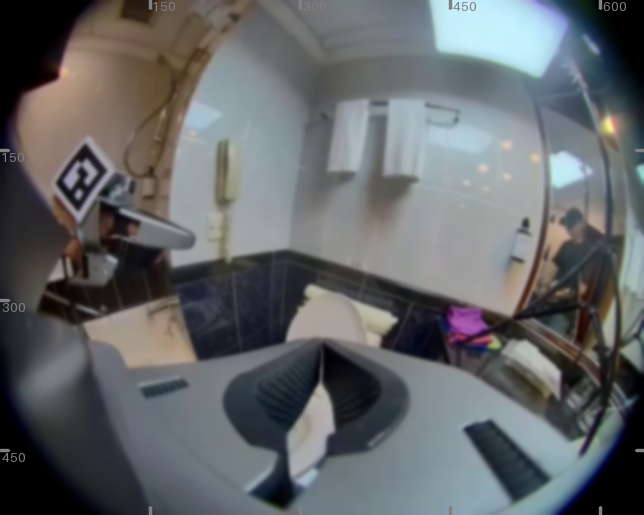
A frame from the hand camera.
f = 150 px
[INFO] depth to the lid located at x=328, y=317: 0.565 metres
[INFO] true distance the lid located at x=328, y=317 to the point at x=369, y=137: 0.785 metres
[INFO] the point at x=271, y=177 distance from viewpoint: 0.616 metres
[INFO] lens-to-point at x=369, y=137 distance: 0.543 metres
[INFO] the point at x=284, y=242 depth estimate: 0.825 metres
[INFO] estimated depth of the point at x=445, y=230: 0.482 metres
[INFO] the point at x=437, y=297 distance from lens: 0.527 metres
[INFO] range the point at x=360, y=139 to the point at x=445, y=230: 0.484 metres
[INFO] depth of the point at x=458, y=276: 0.480 metres
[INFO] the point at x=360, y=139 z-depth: 0.494 metres
